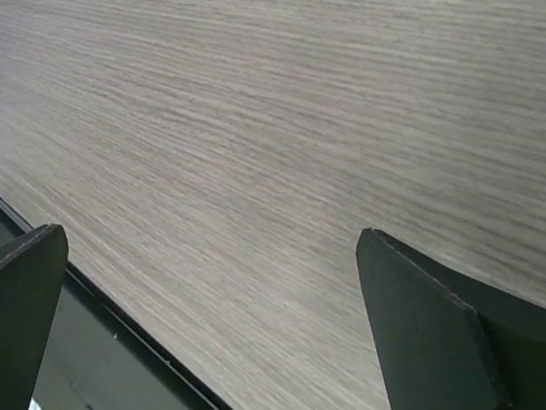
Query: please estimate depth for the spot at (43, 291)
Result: 0.126 m
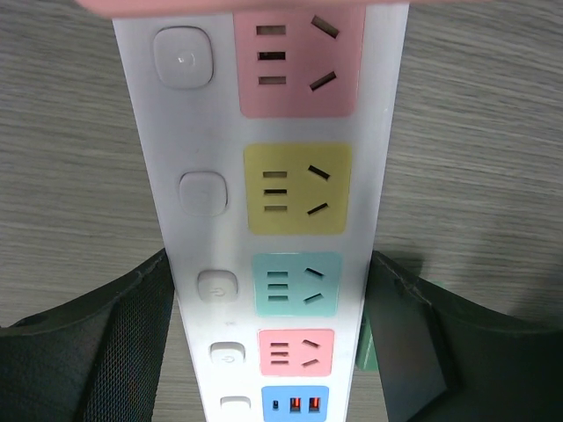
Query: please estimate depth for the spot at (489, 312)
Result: 0.082 m
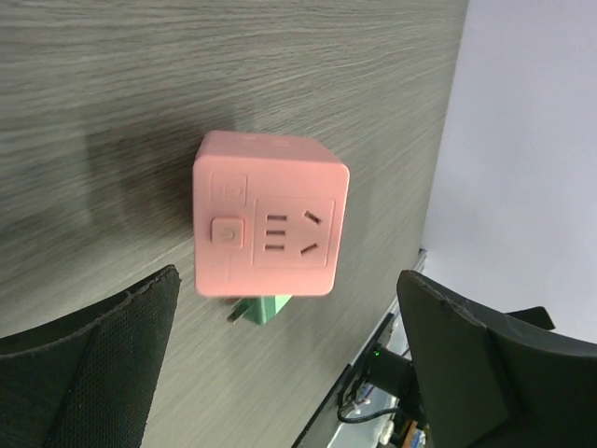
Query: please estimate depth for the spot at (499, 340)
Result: 0.076 m
